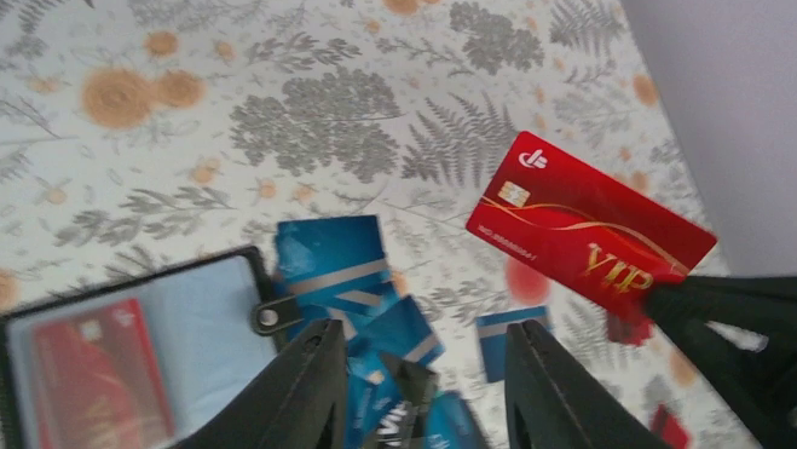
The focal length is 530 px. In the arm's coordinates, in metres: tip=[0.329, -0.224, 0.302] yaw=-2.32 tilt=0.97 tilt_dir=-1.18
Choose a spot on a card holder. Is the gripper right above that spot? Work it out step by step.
Card holder: pixel (190, 304)
Where the gripper would land: (191, 374)
Offset right in the picture ≈ -0.007 m
Offset up in the picture ≈ 0.041 m
Picture right, in the arm's axes = (cos(yaw), sin(yaw)) = (cos(-2.32), sin(-2.32)) = (-0.681, -0.732)
Picture up, in the arm's axes = (-sin(yaw), cos(yaw)) = (0.732, -0.681)
Move = offset right * picture right + offset up * picture up = -0.007 * (-0.681, -0.732) + 0.041 * (0.732, -0.681) = (0.035, -0.023) m
Goal = tip + move = (0.329, -0.224) + (0.035, -0.023) = (0.364, -0.247) m
Length of the move = sqrt(0.035^2 + (-0.023)^2) = 0.042 m
Lined up (within 0.02 m)? 0.042 >= 0.02, so no
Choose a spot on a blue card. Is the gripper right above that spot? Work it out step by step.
Blue card: pixel (492, 324)
Where the gripper would land: (191, 374)
Offset right in the picture ≈ 0.241 m
Offset up in the picture ≈ 0.042 m
Picture right, in the arm's axes = (cos(yaw), sin(yaw)) = (cos(-2.32), sin(-2.32)) = (-0.681, -0.732)
Picture up, in the arm's axes = (-sin(yaw), cos(yaw)) = (0.732, -0.681)
Move = offset right * picture right + offset up * picture up = 0.241 * (-0.681, -0.732) + 0.042 * (0.732, -0.681) = (-0.133, -0.205) m
Goal = tip + move = (0.329, -0.224) + (-0.133, -0.205) = (0.196, -0.429) m
Length of the move = sqrt((-0.133)^2 + (-0.205)^2) = 0.244 m
Lined up (within 0.02 m)? 0.244 >= 0.02, so no
